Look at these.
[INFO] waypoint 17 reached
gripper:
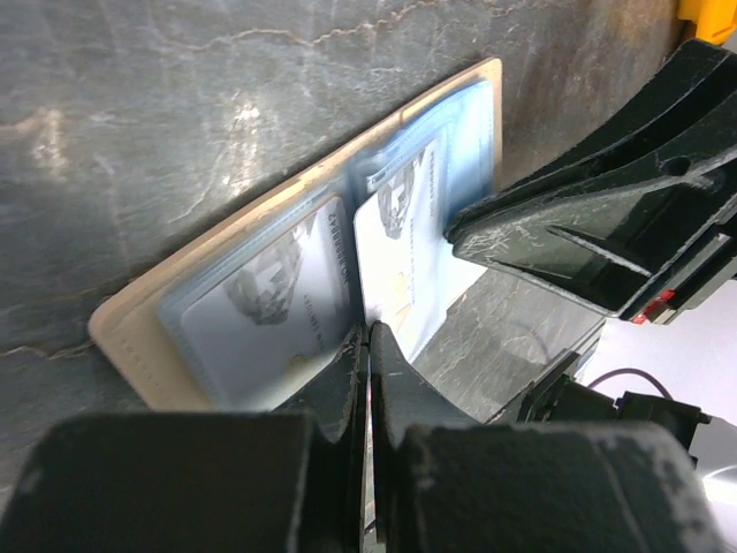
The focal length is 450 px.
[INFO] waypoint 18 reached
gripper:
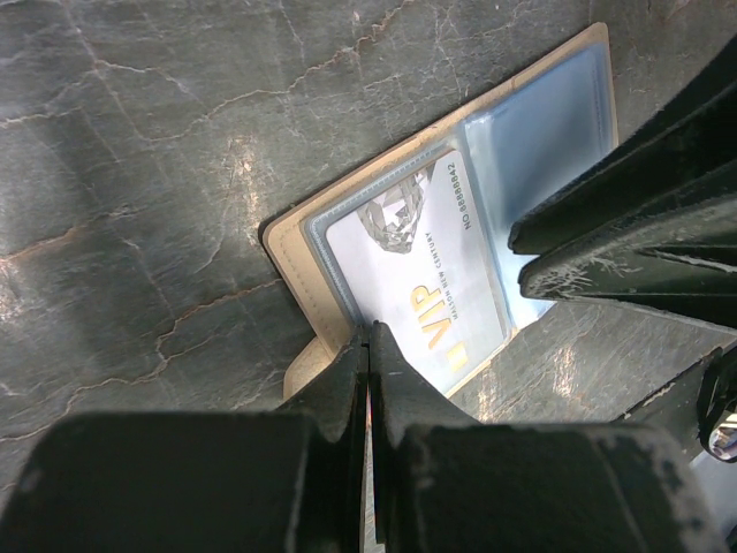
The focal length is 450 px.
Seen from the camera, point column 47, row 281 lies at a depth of 4.1 inches.
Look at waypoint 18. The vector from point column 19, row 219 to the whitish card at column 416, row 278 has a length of 4.4 inches.
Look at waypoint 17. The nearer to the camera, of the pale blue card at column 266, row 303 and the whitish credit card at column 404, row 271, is the pale blue card.
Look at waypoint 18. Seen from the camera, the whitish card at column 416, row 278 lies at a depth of 6.2 inches.
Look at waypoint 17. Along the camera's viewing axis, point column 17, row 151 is 2.8 inches out.
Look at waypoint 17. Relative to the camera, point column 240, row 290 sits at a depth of 4.2 inches.
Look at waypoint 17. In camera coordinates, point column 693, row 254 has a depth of 6.7 inches.
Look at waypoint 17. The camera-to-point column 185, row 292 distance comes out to 3.8 inches.
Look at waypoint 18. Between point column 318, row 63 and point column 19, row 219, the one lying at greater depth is point column 318, row 63.
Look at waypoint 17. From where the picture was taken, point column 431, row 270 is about 7.1 inches away.
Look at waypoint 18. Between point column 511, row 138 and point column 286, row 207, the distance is 3.6 inches.
